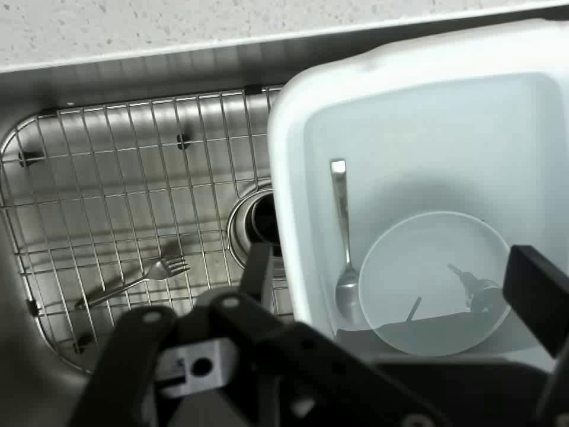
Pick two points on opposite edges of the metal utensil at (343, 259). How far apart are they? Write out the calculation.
Physical span ≈ 19.4 cm
Opposite edges: (332, 161), (351, 322)
Span in pixels = √((351 − 332)² + (322 − 161)²) = 162 px
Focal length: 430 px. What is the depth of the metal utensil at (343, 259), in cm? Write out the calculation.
Distance from the camera = focal length × physical span / span in pixels = 430 × 19.4 / 162 = 51.5 cm
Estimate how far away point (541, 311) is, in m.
0.137
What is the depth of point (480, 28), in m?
0.307
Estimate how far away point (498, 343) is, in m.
0.490
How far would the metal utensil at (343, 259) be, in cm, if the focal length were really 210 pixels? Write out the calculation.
Distance from the camera = focal length × physical span / span in pixels = 210 × 19.4 / 162 = 25.1 cm
